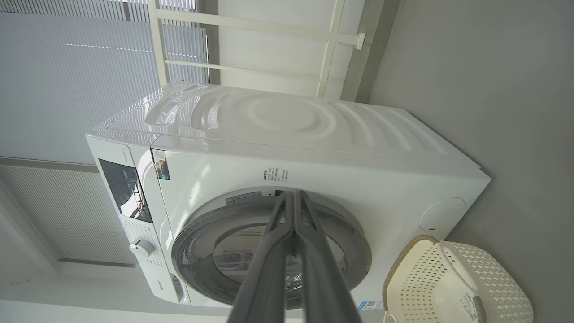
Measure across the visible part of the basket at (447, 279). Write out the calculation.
True size ≈ 26.9 cm
Endpoints: (386, 279), (512, 279)
Size in the image = 512 - 386 = 126 px
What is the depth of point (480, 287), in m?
0.34
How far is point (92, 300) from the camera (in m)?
1.52
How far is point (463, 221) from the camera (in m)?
0.52
